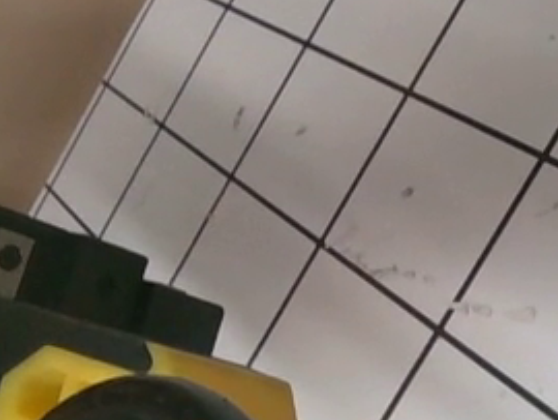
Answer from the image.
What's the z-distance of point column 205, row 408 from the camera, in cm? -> Around 10.7 centimeters.
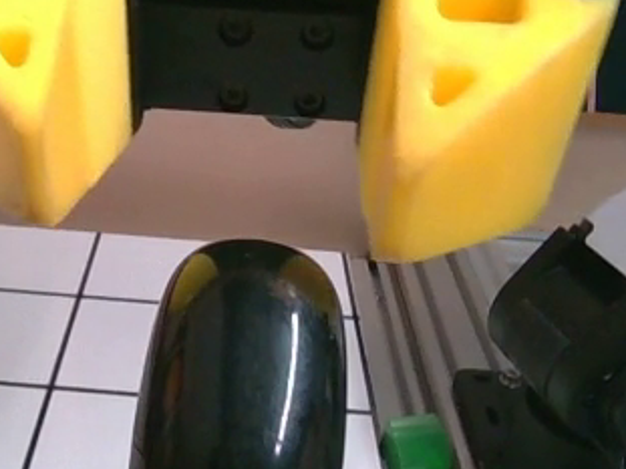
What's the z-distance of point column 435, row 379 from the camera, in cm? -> Around 53.9 centimeters.
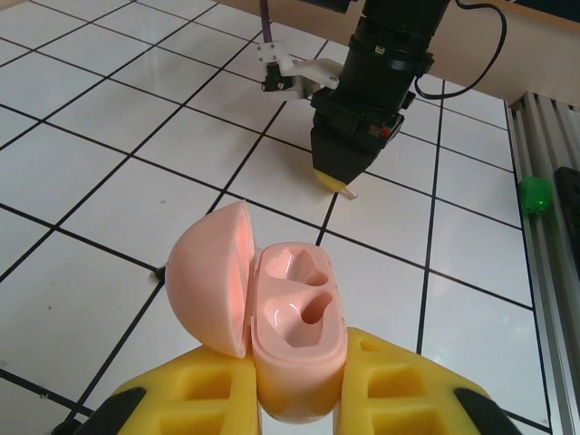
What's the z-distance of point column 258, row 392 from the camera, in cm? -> Around 7.3 centimeters.
